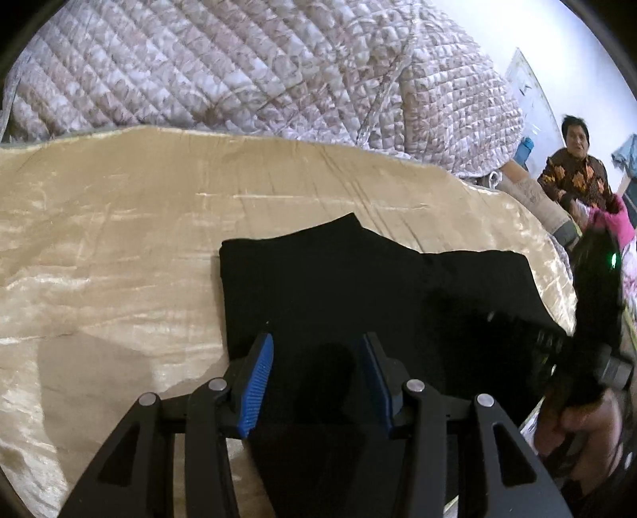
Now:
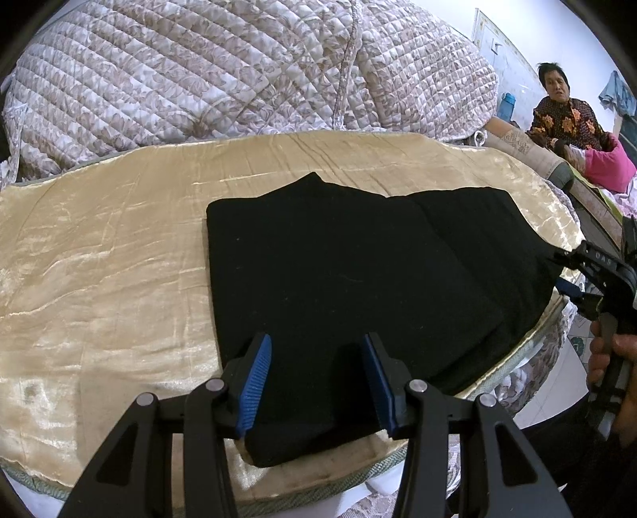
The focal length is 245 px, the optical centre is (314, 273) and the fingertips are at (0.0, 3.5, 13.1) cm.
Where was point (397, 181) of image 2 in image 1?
[428, 230]
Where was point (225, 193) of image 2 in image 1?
[241, 218]
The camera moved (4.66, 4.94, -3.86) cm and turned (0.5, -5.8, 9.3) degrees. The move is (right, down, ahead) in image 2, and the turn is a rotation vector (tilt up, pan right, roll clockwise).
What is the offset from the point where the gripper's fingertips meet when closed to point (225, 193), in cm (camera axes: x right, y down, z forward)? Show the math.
In image 1: (241, 218)
Lens distortion: too large to triangulate
Depth by eye ≈ 23.7 cm
Right of the camera ≈ -9.4 cm
Down from the camera ≈ -8.4 cm
From the fingertips = (right, down, depth) − fingertips = (-9.4, -8.4, 23.7) − (0.0, 3.5, 13.1) = (-9.4, -11.9, 10.6) cm
Between the fingers? no
